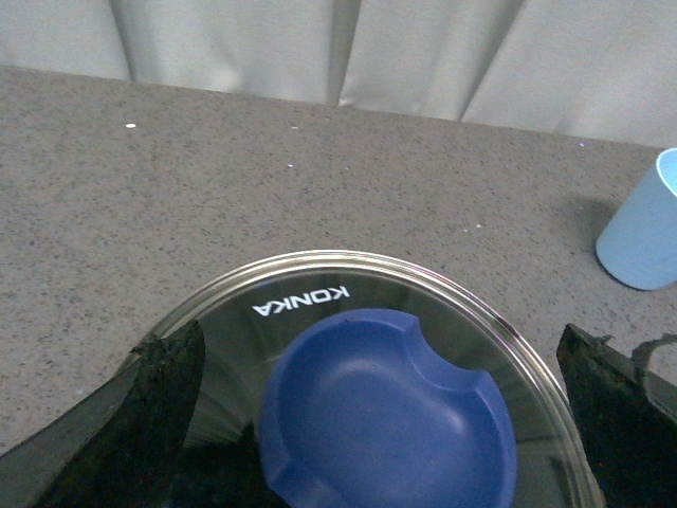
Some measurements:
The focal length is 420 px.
| the knob @ column 386, row 418 horizontal offset from tool tip (centimeters; count right as positive) | 0.1 |
| Image up/down needed from the tool axis for the knob @ column 386, row 418 | down |
